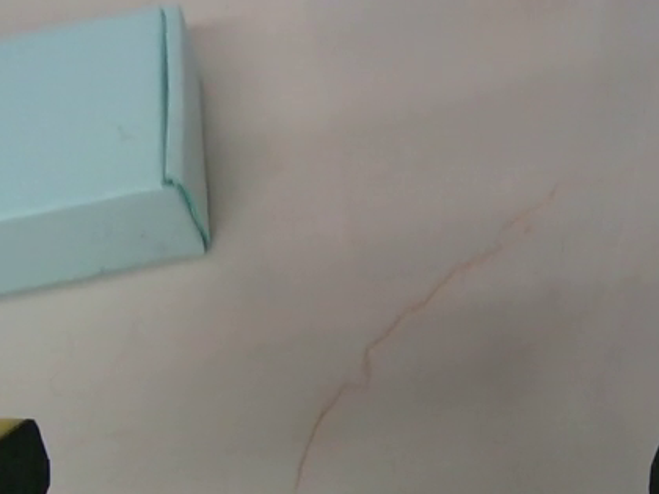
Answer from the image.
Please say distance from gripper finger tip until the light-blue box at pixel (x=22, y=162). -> Distance is 7.3 in.
